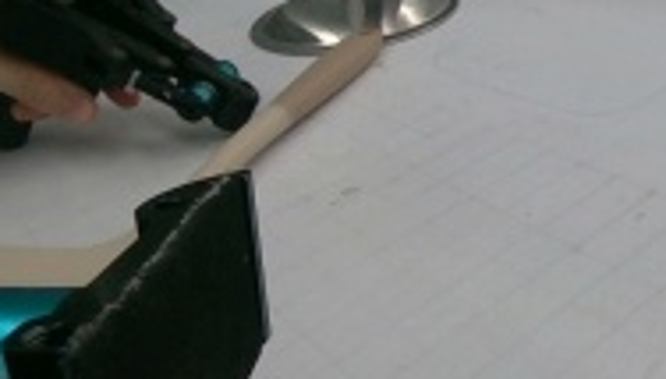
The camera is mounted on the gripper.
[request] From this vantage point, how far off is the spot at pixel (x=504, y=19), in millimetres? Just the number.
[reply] 497
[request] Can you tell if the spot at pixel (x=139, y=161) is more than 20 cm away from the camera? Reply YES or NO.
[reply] YES
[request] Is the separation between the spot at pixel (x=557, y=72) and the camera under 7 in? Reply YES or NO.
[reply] NO
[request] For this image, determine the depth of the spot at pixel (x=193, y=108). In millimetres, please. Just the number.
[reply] 398
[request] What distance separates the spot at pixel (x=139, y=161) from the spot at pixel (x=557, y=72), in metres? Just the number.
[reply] 0.22
